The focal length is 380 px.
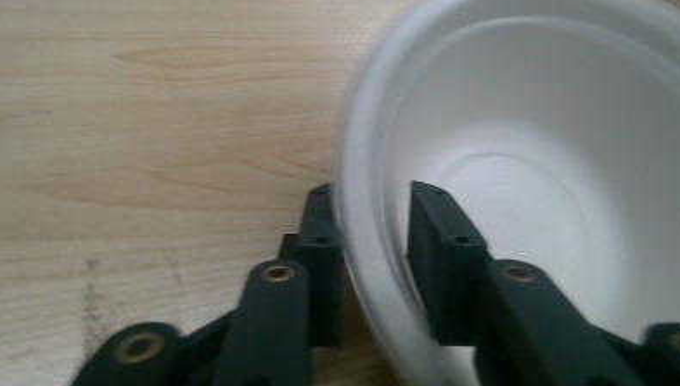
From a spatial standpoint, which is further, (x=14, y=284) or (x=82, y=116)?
(x=82, y=116)

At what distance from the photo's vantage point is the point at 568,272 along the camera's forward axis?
0.109m

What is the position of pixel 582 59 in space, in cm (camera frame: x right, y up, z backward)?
(7.7, 4.2, -11.9)

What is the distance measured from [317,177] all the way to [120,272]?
2.59 inches

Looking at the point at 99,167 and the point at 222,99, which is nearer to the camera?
the point at 99,167

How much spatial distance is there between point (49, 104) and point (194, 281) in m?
0.077

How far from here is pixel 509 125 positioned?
0.123 metres

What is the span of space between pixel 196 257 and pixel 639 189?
0.133 m

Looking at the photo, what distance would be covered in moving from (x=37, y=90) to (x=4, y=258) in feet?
0.192

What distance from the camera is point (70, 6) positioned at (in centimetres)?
14.4

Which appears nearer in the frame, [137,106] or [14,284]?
[14,284]

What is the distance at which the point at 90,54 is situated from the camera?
0.134 metres

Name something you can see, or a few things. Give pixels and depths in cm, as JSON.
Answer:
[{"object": "bowl", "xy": [525, 168], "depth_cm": 12.1}]

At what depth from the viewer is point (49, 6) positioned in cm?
14.1

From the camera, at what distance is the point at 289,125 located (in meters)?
0.140

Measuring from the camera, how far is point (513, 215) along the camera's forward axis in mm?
115

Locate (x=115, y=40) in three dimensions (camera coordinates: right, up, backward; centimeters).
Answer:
(-8.5, 5.8, -14.0)

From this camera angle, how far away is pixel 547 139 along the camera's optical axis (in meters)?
0.123
